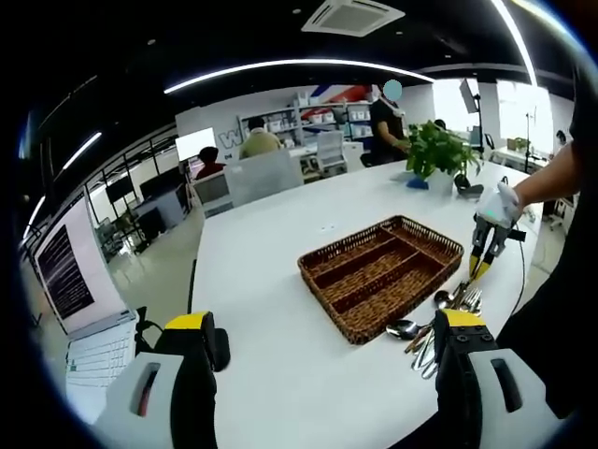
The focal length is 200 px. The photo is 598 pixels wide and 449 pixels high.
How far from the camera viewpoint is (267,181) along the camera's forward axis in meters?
1.184

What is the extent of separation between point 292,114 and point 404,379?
5.125m

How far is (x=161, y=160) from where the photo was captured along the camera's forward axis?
3216mm

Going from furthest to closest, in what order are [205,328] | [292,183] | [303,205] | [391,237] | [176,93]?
[176,93] > [292,183] > [303,205] > [391,237] > [205,328]

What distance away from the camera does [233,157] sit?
428.5 centimetres

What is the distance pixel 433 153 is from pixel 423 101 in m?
5.509

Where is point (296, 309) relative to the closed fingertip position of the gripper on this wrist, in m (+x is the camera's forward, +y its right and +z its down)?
(0.281, -0.042, 0.121)

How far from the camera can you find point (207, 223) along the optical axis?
980 millimetres

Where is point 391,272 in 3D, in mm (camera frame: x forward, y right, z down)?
(405, 164, 93)

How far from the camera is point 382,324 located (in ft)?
1.002

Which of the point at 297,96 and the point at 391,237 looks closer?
the point at 391,237

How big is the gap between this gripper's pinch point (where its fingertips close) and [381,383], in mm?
252

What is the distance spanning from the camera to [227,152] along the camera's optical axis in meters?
4.172

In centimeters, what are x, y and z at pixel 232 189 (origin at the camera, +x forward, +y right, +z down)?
(109.7, -51.3, -24.5)

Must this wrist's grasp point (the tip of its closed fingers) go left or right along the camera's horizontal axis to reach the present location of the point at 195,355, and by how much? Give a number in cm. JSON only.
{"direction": "left", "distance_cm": 4.9}

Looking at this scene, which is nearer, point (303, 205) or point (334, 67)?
point (303, 205)

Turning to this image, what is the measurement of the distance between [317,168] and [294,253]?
2.561 metres

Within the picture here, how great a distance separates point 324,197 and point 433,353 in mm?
824

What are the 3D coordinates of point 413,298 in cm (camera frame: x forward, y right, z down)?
(32.5, 18.1, 12.9)

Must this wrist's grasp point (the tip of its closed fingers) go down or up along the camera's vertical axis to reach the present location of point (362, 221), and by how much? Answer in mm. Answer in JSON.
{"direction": "up", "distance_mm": 82}

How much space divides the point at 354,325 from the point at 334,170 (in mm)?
2840

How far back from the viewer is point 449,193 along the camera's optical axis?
78.7 cm

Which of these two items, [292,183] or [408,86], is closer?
[292,183]

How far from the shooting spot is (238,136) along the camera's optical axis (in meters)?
4.111

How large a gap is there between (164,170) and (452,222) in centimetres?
498.5

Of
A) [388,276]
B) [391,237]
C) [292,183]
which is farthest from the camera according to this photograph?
[292,183]

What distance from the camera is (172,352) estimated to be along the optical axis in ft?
0.182
